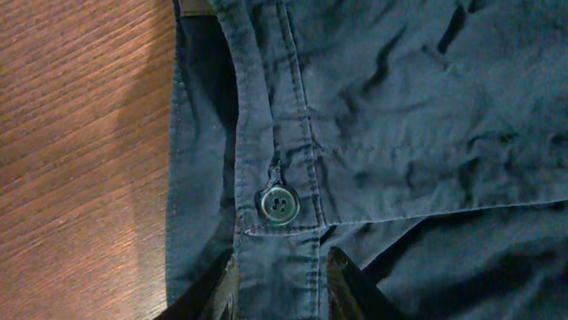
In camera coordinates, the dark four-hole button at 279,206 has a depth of 12.3 cm.
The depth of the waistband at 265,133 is 12.1 cm.
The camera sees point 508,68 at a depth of 14.0 cm.
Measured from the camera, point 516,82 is 14.2 cm away.
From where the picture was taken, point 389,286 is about 15.4 cm away.
